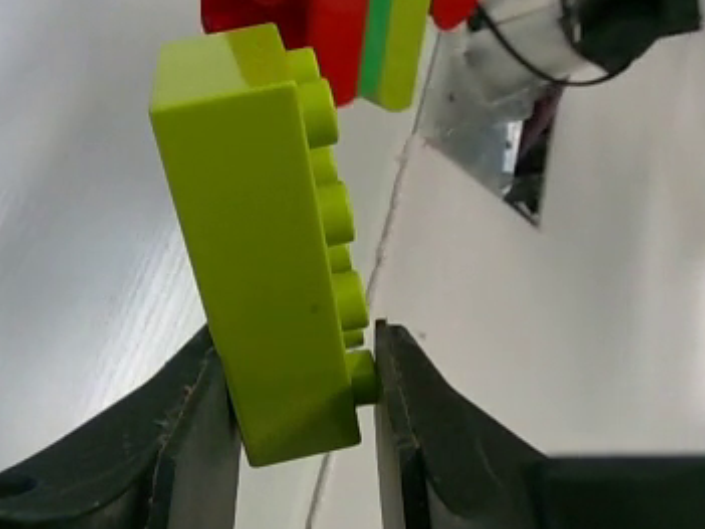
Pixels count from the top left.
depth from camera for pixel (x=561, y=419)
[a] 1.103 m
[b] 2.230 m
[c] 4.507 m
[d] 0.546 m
d
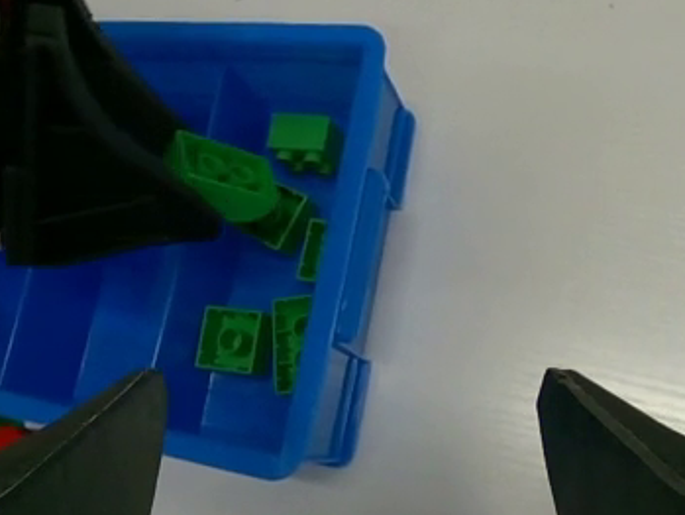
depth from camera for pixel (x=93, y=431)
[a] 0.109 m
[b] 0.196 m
a
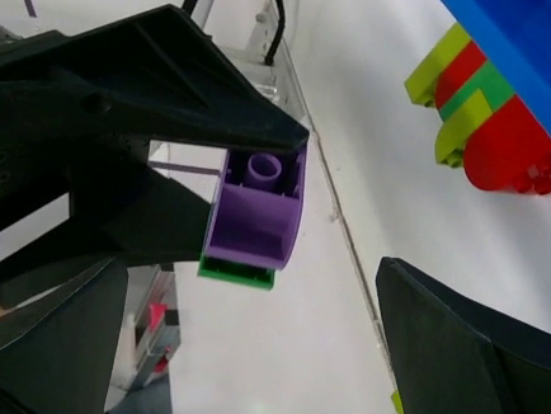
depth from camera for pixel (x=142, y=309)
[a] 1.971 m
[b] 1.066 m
b
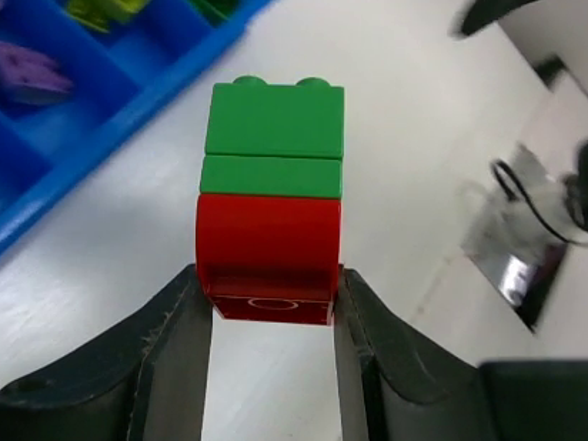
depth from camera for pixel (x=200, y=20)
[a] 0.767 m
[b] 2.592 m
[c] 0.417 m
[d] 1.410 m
c
